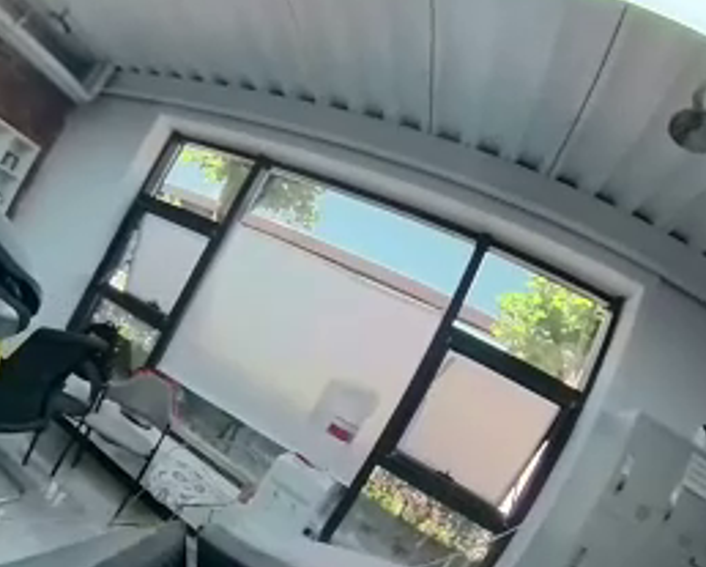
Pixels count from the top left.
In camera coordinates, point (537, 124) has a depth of 2.4 meters.
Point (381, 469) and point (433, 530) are 0.6 meters apart.
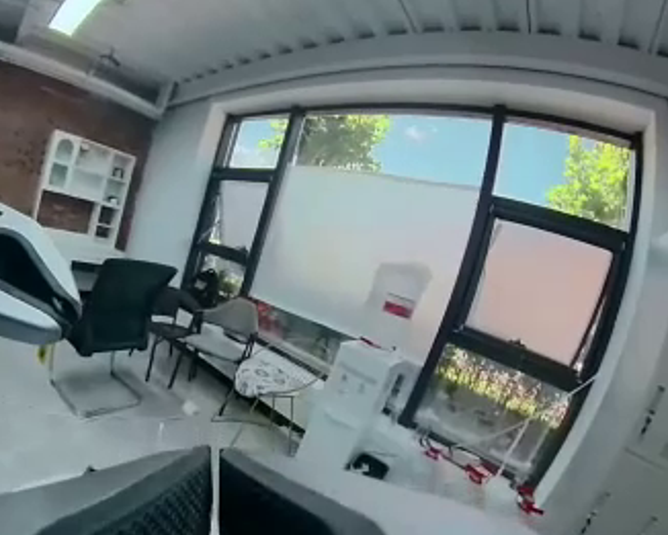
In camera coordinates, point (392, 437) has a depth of 2.0 meters.
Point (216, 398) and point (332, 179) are 2.2 meters apart.
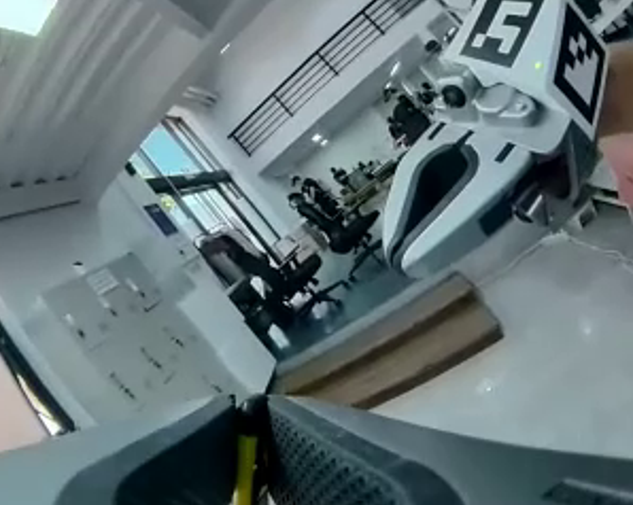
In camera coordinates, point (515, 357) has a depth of 1.8 meters.
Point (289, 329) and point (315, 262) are 1.0 meters apart.
